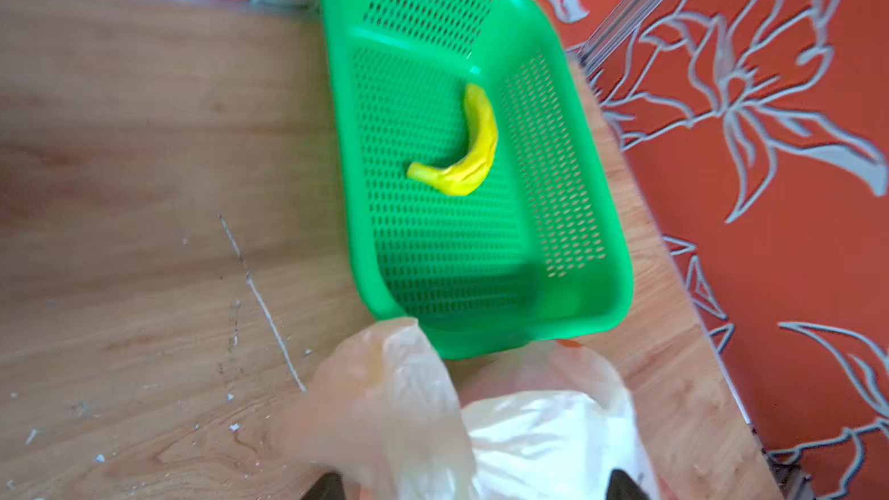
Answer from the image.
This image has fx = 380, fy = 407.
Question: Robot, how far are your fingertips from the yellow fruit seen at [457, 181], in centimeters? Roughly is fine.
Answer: 31 centimeters.

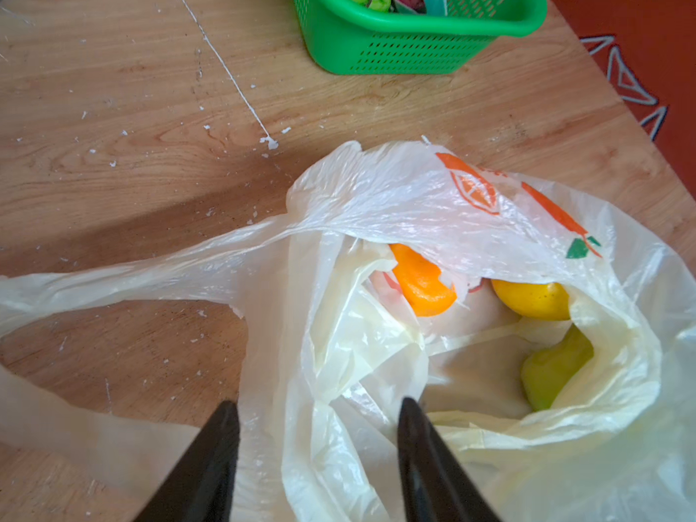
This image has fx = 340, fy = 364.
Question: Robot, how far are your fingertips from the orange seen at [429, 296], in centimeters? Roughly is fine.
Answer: 17 centimeters.

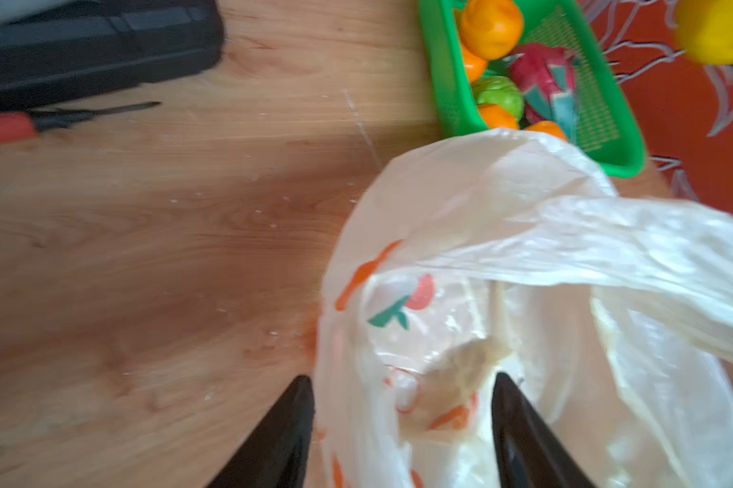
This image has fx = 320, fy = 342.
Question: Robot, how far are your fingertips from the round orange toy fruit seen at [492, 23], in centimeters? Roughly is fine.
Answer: 39 centimeters.

